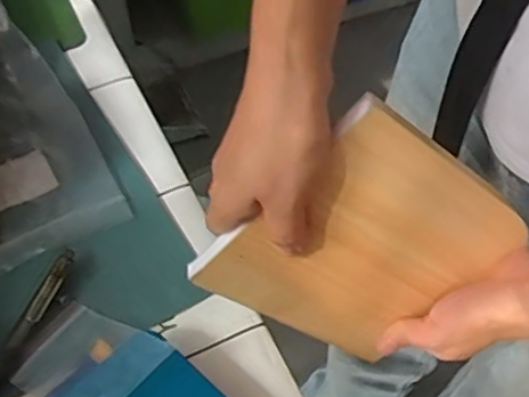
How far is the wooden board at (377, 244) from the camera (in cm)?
36.9
